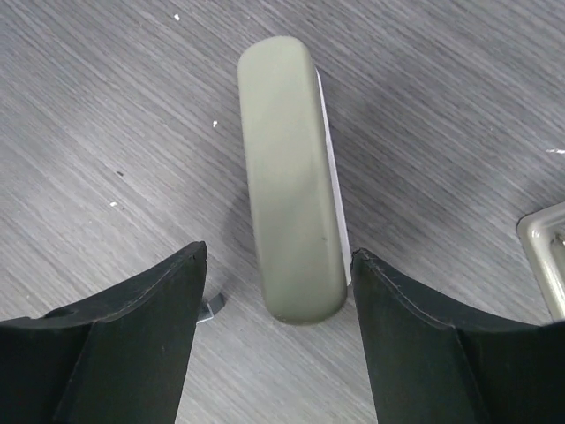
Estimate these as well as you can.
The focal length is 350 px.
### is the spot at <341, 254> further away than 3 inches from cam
yes

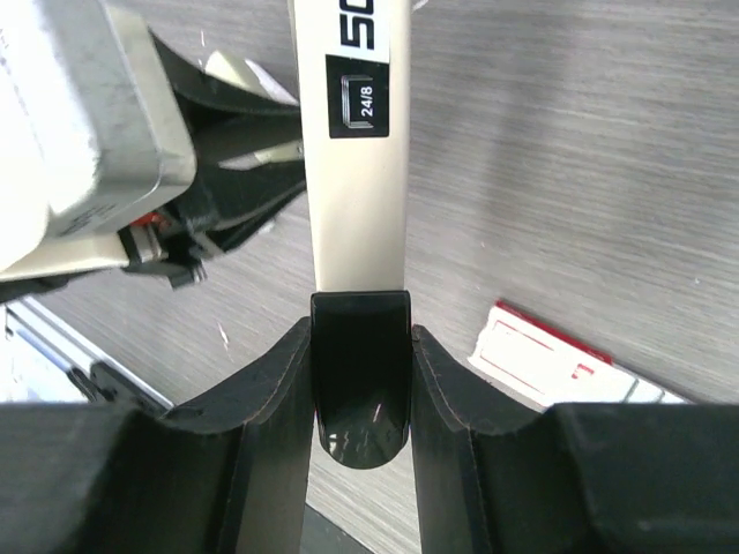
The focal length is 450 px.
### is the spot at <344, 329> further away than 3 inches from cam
yes

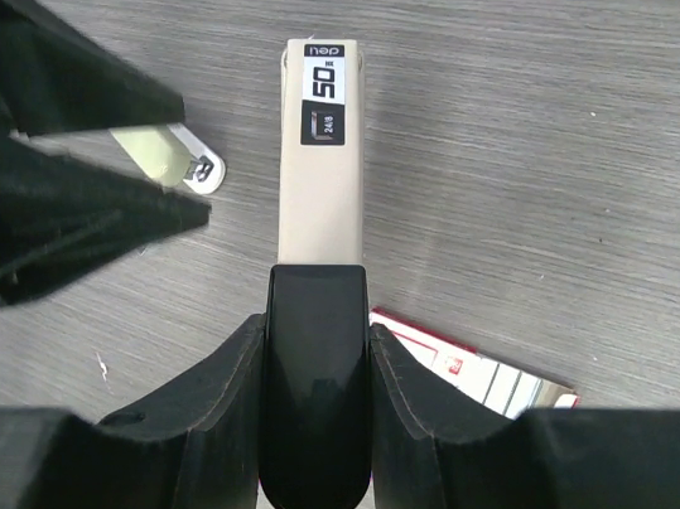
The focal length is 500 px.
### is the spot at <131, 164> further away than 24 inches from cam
no

